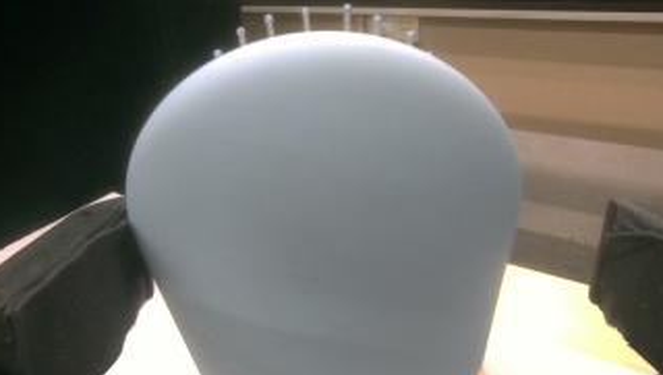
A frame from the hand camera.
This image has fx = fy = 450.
Seen from the camera, point column 239, row 249 lies at a depth of 83 mm.
The distance from the camera to point column 79, row 330 is 68 mm.
The Euclidean distance from point column 554, row 85 to point column 597, row 202 measures 591 mm.
In this image, the depth of point column 597, row 202 is roughly 1746 mm.
The depth of point column 189, row 218 is 81 mm.
From the camera's viewpoint, the closer of point column 305, row 220 and point column 554, row 85 is point column 305, row 220.
The distance between the lens and point column 556, row 34 is 1351 mm.
Going straight from point column 239, row 249 to point column 305, row 220 covers 14 mm.
